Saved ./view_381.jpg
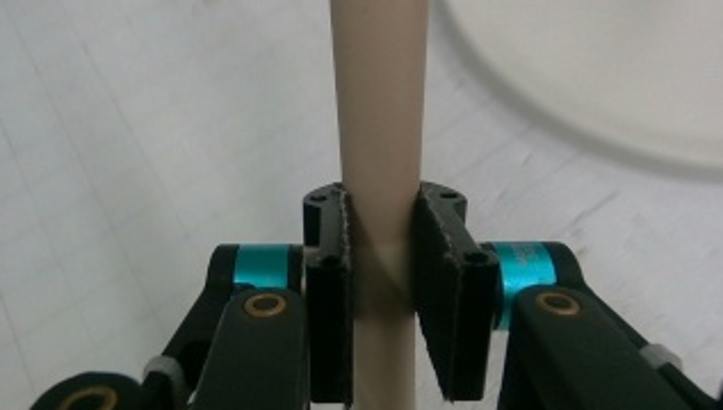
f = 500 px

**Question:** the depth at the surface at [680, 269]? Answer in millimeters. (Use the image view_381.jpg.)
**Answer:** 171 mm

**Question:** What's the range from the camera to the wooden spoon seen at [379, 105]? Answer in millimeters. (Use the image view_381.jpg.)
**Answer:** 85 mm

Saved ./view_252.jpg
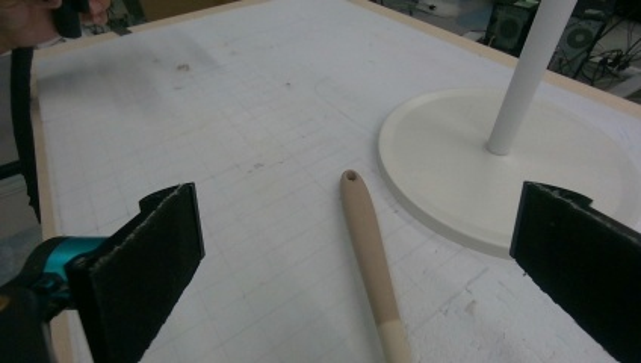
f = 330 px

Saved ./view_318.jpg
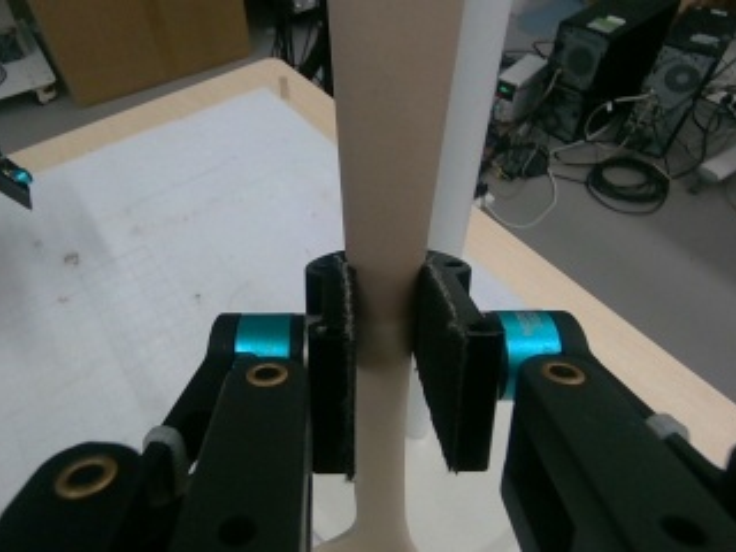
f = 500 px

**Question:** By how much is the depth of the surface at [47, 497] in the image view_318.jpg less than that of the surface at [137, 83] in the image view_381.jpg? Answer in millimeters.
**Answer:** 165 mm

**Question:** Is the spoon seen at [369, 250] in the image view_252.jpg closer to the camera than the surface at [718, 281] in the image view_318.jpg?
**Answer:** Yes

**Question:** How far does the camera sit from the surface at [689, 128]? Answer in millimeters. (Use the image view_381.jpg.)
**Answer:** 185 mm

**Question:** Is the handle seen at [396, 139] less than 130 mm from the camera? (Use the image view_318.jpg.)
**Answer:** Yes

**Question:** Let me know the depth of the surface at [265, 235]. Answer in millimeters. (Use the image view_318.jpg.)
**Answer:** 532 mm

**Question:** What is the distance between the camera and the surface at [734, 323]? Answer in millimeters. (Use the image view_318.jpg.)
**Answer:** 1259 mm

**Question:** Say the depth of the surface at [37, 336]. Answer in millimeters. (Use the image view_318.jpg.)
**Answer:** 446 mm

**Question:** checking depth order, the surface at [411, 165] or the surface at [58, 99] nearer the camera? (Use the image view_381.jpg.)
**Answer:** The surface at [411, 165]

